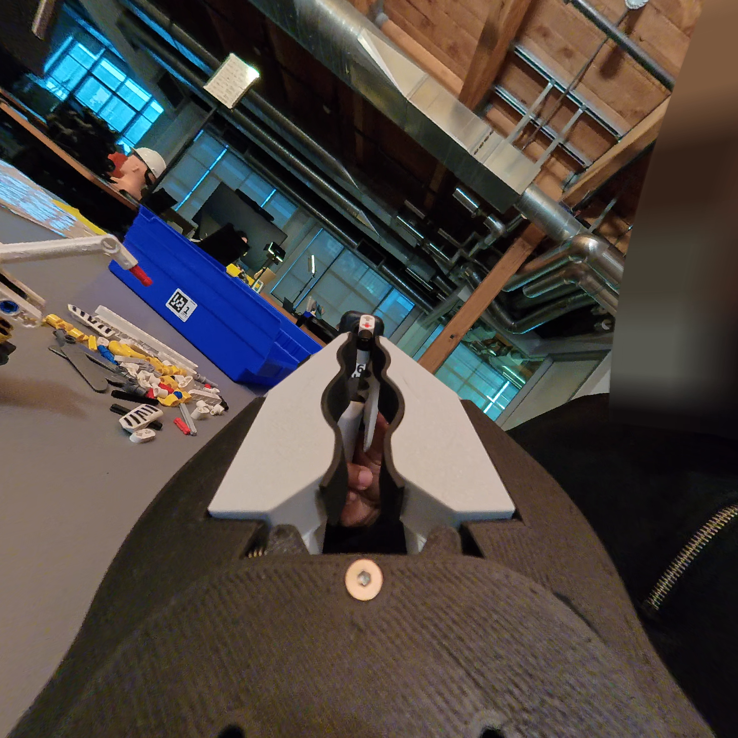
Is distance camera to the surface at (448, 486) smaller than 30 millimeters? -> Nope.
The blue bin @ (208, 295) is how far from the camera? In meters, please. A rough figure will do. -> ~0.41 meters.
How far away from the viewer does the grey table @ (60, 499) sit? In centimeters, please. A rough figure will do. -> ~13 centimeters.
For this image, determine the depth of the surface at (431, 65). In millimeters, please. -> ~2816 millimeters.
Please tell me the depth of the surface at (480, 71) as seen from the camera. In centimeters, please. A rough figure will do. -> ~229 centimeters.
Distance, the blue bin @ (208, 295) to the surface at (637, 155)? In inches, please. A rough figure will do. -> ~108 inches.
